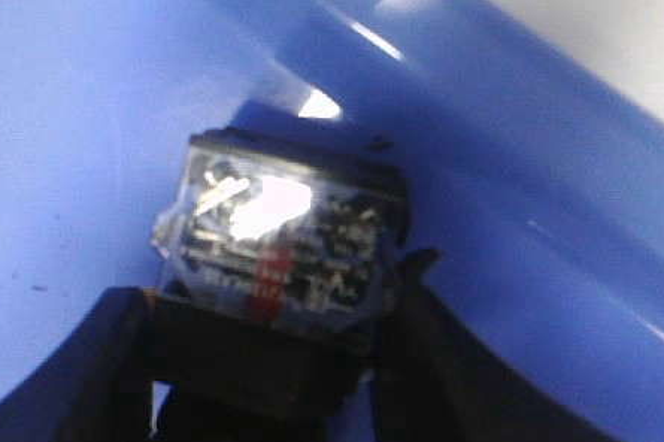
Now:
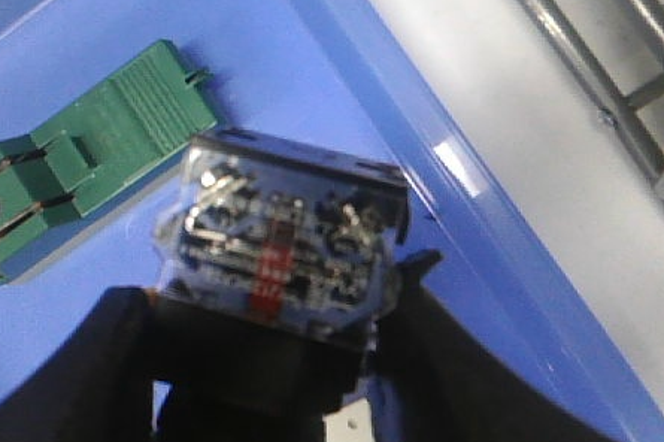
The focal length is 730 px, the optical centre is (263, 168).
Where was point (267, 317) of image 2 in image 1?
moved
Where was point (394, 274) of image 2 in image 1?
on the gripper
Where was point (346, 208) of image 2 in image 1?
moved
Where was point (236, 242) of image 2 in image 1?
moved
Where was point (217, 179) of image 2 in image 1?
moved
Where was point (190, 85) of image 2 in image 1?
out of view
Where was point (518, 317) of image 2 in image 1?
[615, 276]
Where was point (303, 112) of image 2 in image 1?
[40, 8]
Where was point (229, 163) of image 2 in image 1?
moved
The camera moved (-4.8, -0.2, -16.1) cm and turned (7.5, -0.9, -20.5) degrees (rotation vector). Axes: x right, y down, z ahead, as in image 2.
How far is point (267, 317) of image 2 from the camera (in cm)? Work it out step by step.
Match in image 1: it moved, so can't triangulate
Estimated depth ≈ 10.7 cm
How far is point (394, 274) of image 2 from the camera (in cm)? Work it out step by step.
Match in image 1: it moves with the camera, so can't triangulate
Estimated depth ≈ 11.0 cm
